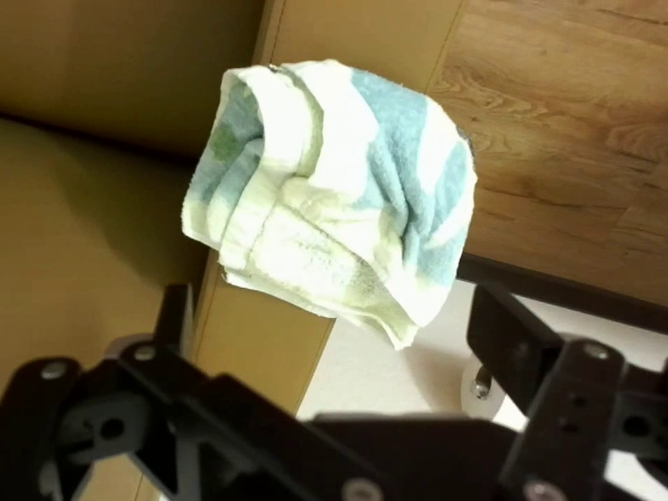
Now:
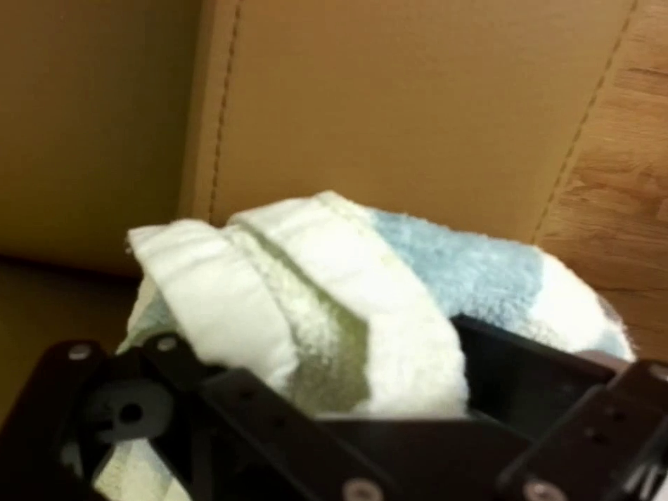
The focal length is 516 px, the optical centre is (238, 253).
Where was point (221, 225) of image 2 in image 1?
[275, 69]
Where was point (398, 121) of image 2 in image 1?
[364, 19]
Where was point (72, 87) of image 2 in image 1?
out of view
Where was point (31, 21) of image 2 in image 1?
out of view
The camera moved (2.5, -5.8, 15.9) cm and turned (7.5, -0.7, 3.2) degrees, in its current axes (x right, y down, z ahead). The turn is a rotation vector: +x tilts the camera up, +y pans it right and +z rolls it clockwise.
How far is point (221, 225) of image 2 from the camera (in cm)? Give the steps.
Same point in image 1: (275, 69)
Lens distortion: small
Without the rotation = (275, 69) rotated by (-7.5, 0.7, -3.2) degrees = (272, 140)
Parallax in y = 140 - 225 = -85 px
Pixels from centre = 140 - 253 = -113 px
Depth = (focal length × move down - pixels from centre × move ahead) / parallax = (516 × (-5.8) - (-113) × 15.9) / (-85) = (-2992.8 - (-1796.7)) / (-85) = -1196.1 / (-85) = 14.1 cm
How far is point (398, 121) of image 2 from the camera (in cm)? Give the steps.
Same point in image 1: (364, 19)
Lens distortion: small
Without the rotation = (364, 19) rotated by (-7.5, 0.7, -3.2) degrees = (354, 89)
Parallax in x = 354 - 398 = -44 px
Pixels from centre = 354 - 238 = 116 px
Depth = (focal length × move right - pixels from centre × move ahead) / parallax = (516 × 2.5 - 116 × 15.9) / (-44) = (1290 - 1844.4) / (-44) = -554.4 / (-44) = 12.6 cm
